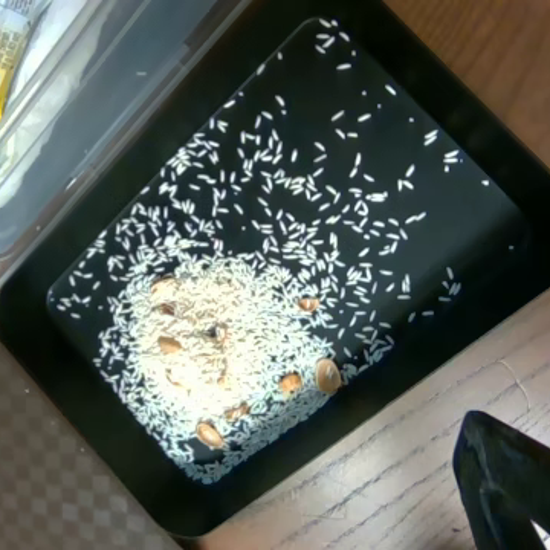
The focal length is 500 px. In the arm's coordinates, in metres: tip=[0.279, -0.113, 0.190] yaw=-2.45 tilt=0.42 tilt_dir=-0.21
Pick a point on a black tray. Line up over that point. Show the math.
Black tray: pixel (543, 229)
Spot straight below the gripper: (298, 299)
Error right in the picture ≈ 0.119 m
Error up in the picture ≈ 0.040 m
Picture right, in the arm's axes = (cos(yaw), sin(yaw)) = (cos(-2.45), sin(-2.45)) = (-0.770, -0.638)
Picture up, in the arm's axes = (-sin(yaw), cos(yaw)) = (0.638, -0.770)
Move = error right × picture right + error up × picture up = 0.119 × (-0.770, -0.638) + 0.040 × (0.638, -0.770) = (-0.066, -0.107) m
Target = tip + move = (0.279, -0.113) + (-0.066, -0.107) = (0.213, -0.220) m
Length of the move = √((-0.066)² + (-0.107)²) = 0.126 m
Lined up to begin with (within 0.02 m)? 0.126 ≥ 0.02, so no
